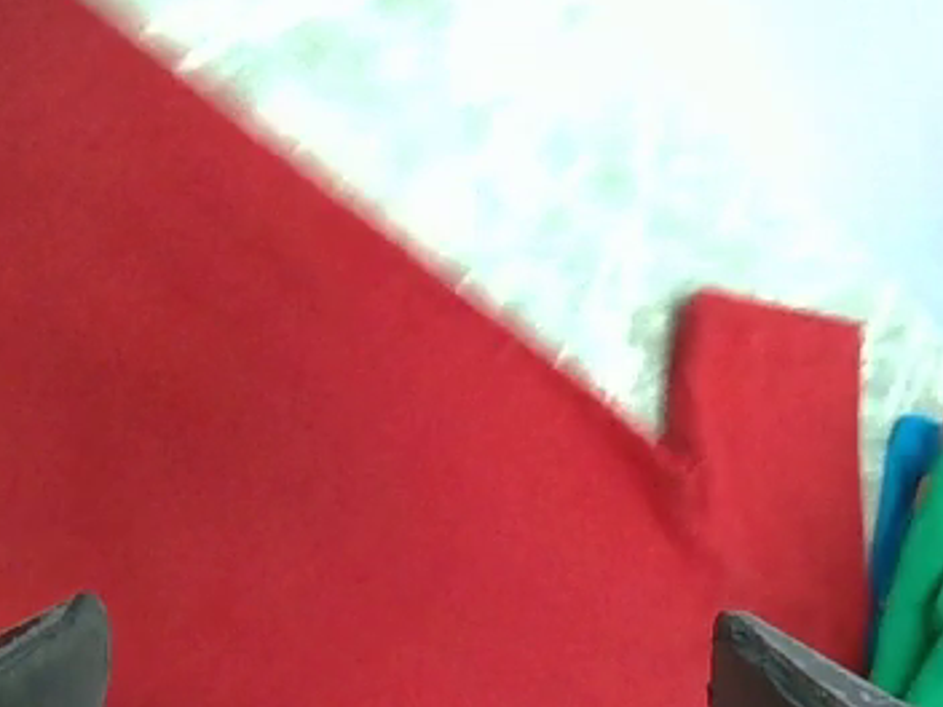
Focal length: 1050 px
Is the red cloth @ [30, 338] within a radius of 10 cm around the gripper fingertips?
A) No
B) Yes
A

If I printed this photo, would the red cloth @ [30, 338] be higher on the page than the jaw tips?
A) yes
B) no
A

